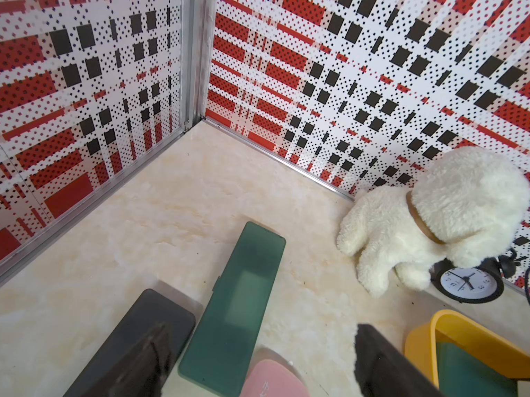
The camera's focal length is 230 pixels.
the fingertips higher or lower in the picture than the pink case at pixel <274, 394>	higher
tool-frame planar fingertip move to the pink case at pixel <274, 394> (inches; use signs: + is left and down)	-1, +8
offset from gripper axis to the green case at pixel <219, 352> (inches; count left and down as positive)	+2, +6
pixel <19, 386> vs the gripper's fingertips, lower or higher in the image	lower
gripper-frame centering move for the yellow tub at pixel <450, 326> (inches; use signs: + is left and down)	-10, +8
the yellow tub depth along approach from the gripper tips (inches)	6
